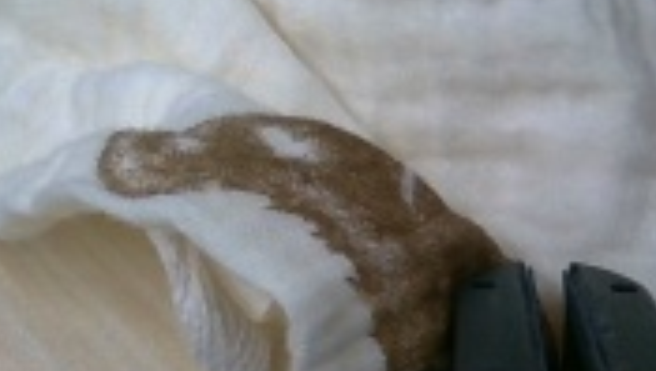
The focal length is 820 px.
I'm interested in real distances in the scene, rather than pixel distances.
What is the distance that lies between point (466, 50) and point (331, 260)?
0.040 m

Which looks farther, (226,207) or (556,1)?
(556,1)

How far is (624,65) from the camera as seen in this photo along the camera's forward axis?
0.112m

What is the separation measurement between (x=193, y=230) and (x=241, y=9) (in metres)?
0.045

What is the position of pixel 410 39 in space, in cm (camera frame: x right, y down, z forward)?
(1.2, -2.0, 11.6)

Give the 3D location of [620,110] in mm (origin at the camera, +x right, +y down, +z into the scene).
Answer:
(40, -10, 108)

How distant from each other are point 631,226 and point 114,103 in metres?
0.072

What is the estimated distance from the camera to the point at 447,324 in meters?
0.087

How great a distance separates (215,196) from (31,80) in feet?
0.183

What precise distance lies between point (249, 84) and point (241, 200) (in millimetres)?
26

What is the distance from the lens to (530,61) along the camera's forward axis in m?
0.110

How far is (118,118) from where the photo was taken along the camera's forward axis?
0.118m

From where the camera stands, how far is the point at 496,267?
3.69 inches

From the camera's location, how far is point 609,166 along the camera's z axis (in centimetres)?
10.4

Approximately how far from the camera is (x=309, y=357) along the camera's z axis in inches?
3.36

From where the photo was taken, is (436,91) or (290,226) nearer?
(290,226)

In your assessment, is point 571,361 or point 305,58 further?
point 305,58

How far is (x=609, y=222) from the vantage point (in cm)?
10.0

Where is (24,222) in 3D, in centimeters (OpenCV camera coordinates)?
(-3.7, 0.5, 10.9)

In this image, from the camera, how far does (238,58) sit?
11.9 cm

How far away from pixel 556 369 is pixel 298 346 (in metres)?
0.029
